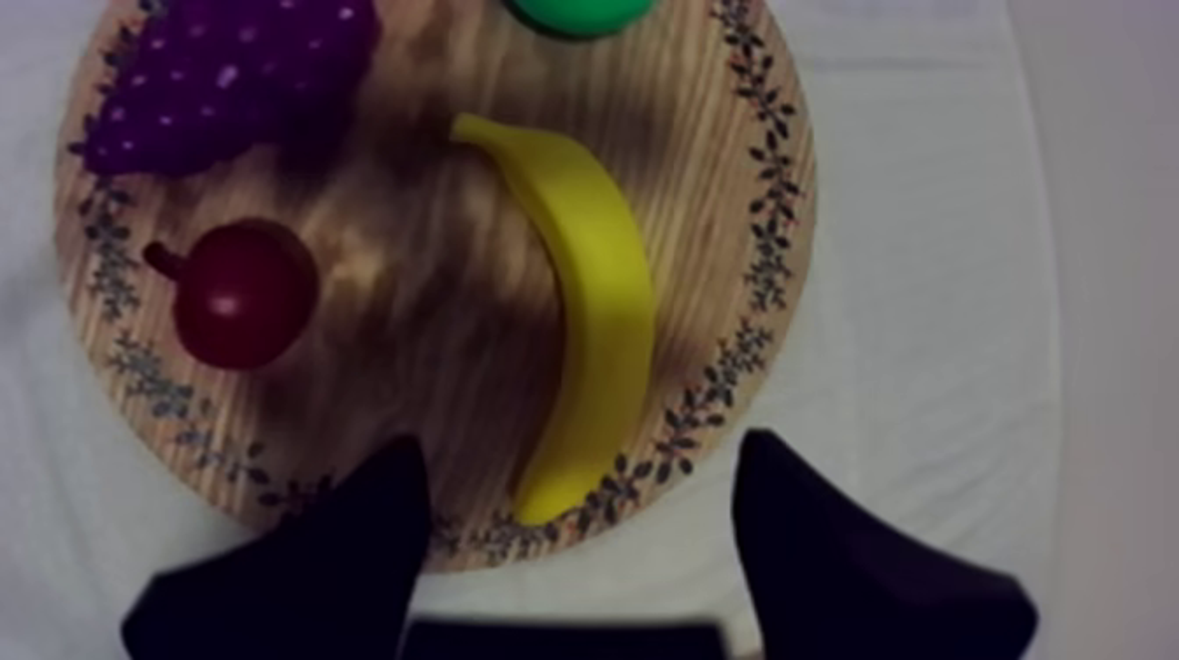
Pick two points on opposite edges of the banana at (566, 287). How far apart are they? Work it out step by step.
Real size ~ 12.6 cm
Opposite edges: (541, 130), (598, 489)
Size in the image = sqrt((598 - 541)**2 + (489 - 130)**2) = 363 px
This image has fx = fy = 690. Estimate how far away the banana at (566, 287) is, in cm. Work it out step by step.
Depth = focal length * real size / size in the image = 690 * 12.6 / 363 = 24.0 cm
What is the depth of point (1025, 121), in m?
0.34
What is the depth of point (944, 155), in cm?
31.8
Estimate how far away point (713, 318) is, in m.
0.27
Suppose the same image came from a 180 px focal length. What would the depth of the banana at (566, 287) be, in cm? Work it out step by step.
Depth = focal length * real size / size in the image = 180 * 12.6 / 363 = 6.2 cm
